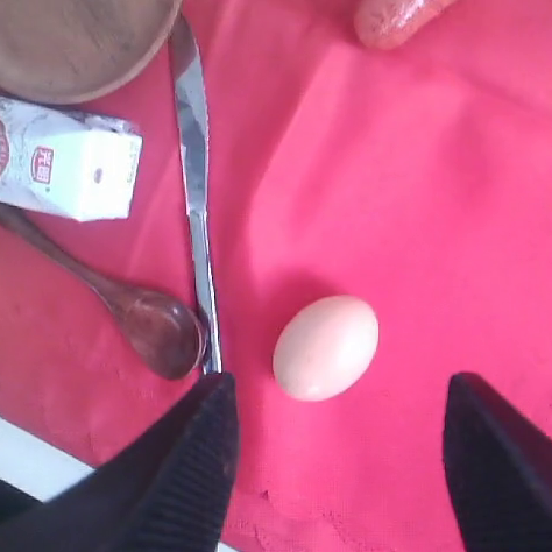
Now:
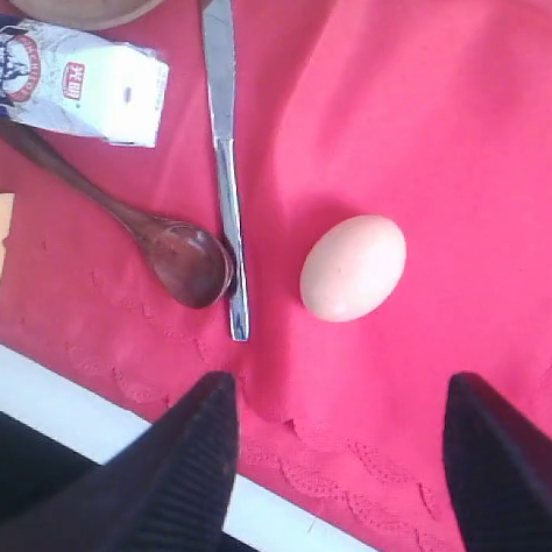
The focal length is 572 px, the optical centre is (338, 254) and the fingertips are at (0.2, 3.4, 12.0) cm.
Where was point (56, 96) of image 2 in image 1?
[25, 179]
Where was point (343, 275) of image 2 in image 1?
[316, 355]
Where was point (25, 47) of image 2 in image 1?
out of view
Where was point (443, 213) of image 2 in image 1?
[416, 292]
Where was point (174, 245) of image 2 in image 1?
[148, 315]
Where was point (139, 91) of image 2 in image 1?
[110, 170]
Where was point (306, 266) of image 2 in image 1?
[280, 344]
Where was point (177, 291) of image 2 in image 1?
[151, 359]
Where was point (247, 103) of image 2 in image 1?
[221, 175]
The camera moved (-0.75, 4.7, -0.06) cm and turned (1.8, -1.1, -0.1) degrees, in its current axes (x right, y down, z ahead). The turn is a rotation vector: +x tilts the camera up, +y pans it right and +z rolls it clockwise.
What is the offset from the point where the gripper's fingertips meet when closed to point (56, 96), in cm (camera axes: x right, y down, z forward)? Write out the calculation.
Same point in image 1: (25, 179)
Lens distortion: small
With the camera's turn undone = (25, 179) rotated by (-1.8, 1.1, 0.1) degrees = (40, 197)
Disparity in y = 197 - 96 = 101 px
Pixels from centre = 197 - 254 = -57 px
Depth = (focal length · move down - pixels from centre · move ahead) / disparity = (572 · 4.7 - (-57) · (-0.06)) / 101 = (2688.4 - 3.42) / 101 = 2684.98 / 101 = 26.6 cm
Right of the camera = (x - centre x) · depth / focal length = (56 - 338) · 26.6 / 572 = -13.1 cm
Down from the camera = (y - centre y) · depth / focal length = (96 - 254) · 26.6 / 572 = -7.3 cm
Offset = (right, down, depth) - fingertips = (-13.1, -7.3, 26.6) - (0.2, 3.4, 12.0) = (-13.3, -10.7, 14.6) cm
Between the fingers? no
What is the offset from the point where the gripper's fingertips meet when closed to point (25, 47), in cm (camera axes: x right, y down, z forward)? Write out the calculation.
Same point in image 1: out of view, so can't triangulate
Estimated depth ≈ 27.5 cm
Right of the camera ≈ -14.9 cm
Down from the camera ≈ -9.9 cm
Offset = (right, down, depth) - fingertips = (-14.9, -9.9, 27.5) - (0.2, 3.4, 12.0) = (-15.1, -13.3, 15.5) cm
Between the fingers? no
